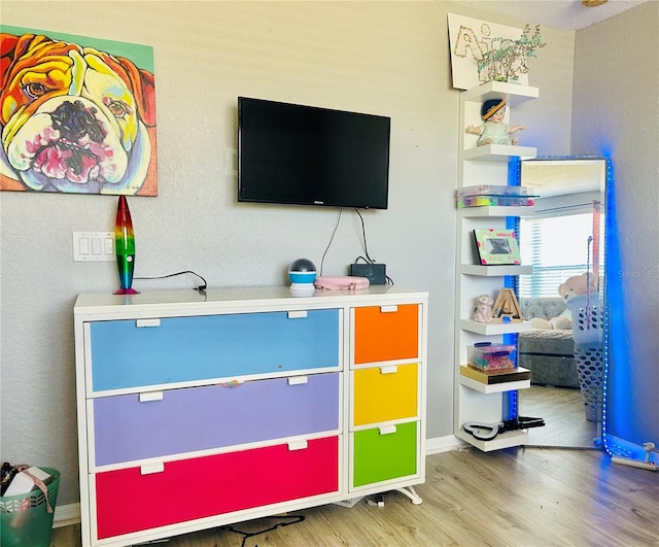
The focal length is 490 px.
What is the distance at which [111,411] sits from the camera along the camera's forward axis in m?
1.62

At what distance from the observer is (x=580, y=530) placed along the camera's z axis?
1.91 metres

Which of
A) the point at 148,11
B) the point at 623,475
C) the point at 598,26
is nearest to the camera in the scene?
the point at 148,11

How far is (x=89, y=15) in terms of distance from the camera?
1.89 metres

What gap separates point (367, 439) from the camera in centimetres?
201

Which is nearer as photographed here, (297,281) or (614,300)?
(297,281)

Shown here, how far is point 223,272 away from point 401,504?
1260 millimetres

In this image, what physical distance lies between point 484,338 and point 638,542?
114 cm

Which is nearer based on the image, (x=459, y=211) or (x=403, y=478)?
(x=403, y=478)

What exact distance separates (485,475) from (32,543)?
190 centimetres

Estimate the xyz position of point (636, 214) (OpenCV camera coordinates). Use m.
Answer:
(1.65, -0.32, 2.64)

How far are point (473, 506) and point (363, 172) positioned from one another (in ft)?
5.07

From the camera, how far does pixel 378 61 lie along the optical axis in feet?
7.95

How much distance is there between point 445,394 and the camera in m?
2.68

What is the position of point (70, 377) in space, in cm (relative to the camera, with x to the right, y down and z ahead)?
(-103, 41, 195)

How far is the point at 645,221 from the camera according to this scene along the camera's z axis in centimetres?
259

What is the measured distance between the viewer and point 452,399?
270 cm

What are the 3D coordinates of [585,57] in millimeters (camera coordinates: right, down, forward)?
(1508, -1274, 2895)

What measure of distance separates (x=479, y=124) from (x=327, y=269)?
1.15 m

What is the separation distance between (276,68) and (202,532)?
1.97 m

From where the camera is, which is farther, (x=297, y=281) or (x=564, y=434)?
(x=564, y=434)

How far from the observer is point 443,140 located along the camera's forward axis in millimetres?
2600

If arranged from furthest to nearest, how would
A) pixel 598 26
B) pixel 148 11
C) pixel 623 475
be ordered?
pixel 598 26 > pixel 623 475 > pixel 148 11
